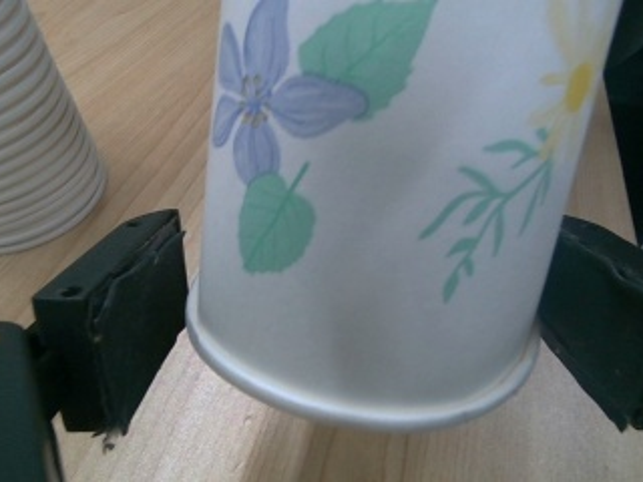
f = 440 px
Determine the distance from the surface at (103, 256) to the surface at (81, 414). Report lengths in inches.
1.1

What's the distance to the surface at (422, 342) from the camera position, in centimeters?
6.3

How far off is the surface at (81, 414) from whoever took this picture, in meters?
0.072

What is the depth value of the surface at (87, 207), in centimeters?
19.1

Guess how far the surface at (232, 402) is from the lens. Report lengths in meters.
0.144

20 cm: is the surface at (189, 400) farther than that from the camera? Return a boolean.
False

